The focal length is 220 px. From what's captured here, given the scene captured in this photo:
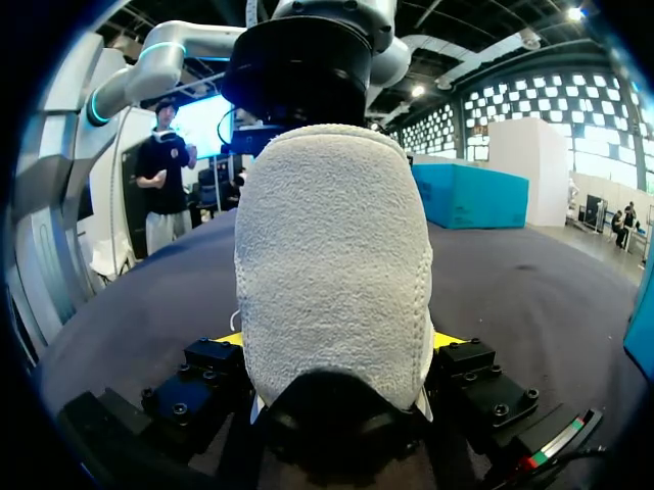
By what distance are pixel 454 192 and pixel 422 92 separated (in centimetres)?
664.6

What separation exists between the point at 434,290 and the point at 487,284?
7.0cm

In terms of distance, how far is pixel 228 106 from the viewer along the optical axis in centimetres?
147.4

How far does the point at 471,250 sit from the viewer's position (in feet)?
0.981

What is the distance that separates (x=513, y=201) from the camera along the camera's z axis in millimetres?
413

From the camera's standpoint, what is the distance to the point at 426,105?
5293 millimetres

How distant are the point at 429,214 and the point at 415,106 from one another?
7126 millimetres

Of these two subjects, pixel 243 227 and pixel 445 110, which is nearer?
pixel 243 227

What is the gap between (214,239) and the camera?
410mm

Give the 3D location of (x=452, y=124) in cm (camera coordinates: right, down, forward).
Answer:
(328.0, -375.1, 493.9)

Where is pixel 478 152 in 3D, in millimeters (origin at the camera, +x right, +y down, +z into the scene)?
(3679, -2629, 4462)

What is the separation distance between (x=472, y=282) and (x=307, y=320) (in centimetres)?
22.1

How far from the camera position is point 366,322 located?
53mm

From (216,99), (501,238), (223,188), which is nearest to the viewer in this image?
(501,238)

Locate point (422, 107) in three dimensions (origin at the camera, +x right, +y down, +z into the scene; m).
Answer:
(2.642, -4.655, 5.504)

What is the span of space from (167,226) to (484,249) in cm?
172.1

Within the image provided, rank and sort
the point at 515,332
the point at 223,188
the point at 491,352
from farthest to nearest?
the point at 223,188 → the point at 515,332 → the point at 491,352

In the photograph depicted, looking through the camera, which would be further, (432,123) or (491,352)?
(432,123)

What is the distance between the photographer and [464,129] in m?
4.629

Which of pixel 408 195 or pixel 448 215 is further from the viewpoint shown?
pixel 448 215

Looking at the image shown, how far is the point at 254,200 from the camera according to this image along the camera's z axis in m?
0.061

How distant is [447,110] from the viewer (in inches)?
194.73

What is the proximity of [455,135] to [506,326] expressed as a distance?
674.6 cm
